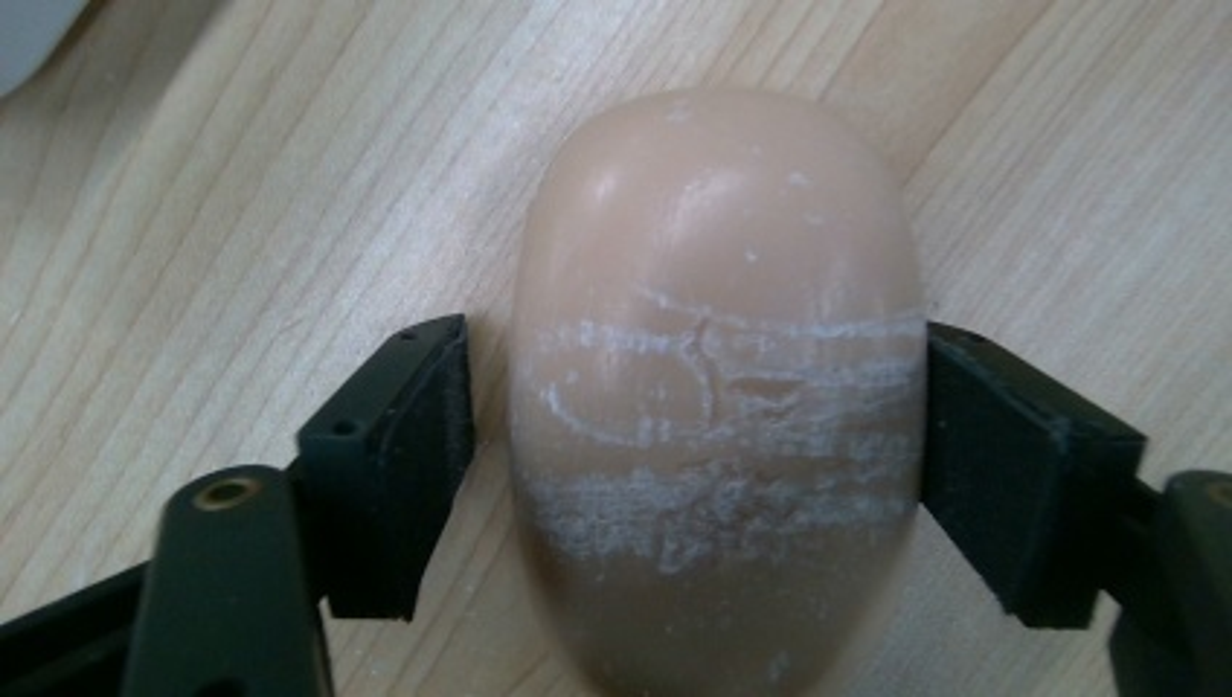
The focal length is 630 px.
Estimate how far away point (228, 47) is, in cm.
9.9
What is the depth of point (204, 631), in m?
0.05
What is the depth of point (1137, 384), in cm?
10.6
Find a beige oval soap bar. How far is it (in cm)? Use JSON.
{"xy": [716, 376], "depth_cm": 6.8}
